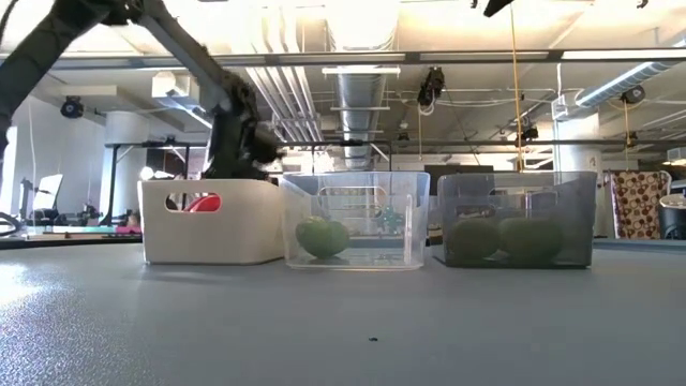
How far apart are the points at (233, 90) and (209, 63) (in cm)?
5.8
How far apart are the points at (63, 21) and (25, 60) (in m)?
0.07
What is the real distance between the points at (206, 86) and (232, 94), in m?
0.05
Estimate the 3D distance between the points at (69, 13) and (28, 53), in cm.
7.6
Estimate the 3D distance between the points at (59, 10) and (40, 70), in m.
0.09
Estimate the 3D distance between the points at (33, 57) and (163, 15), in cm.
19.5
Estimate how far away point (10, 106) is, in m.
0.41
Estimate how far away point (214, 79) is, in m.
0.62
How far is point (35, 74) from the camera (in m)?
0.43
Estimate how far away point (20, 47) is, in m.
0.42
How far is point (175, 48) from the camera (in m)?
0.58
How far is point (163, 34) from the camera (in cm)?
56.7
